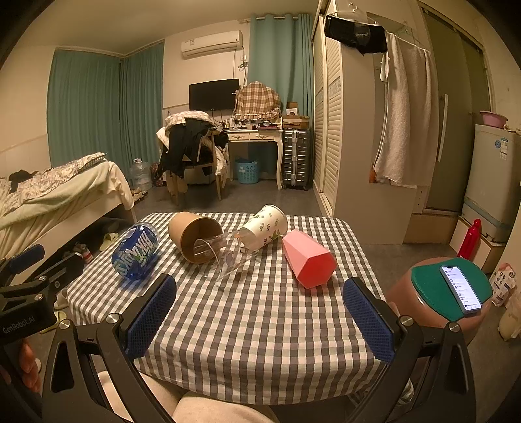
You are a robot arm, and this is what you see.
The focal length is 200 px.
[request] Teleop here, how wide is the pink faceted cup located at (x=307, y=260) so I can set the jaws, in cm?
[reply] 6.2 centimetres.
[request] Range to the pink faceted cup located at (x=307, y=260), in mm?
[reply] 272 millimetres.
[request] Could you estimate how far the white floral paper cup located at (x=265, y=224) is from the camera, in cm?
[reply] 38.1 centimetres.
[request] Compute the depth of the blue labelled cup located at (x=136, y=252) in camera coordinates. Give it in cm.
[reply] 29.1 centimetres.
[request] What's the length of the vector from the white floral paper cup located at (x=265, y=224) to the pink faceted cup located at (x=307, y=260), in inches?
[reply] 5.2 inches.
